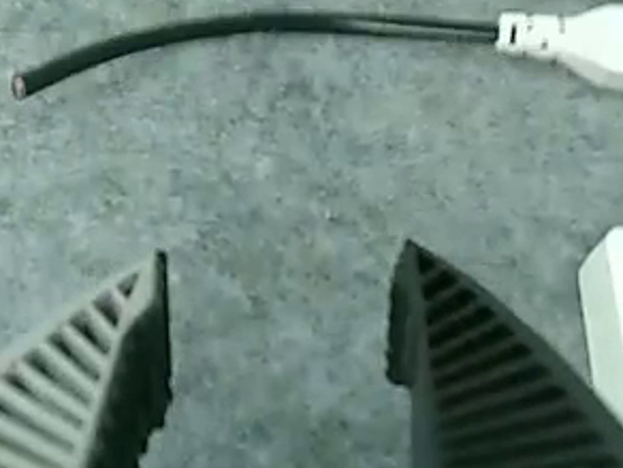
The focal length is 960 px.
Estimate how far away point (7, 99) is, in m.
0.220
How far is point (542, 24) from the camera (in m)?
0.229
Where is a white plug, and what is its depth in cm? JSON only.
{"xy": [615, 45], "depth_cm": 22.5}
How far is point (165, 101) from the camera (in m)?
0.222
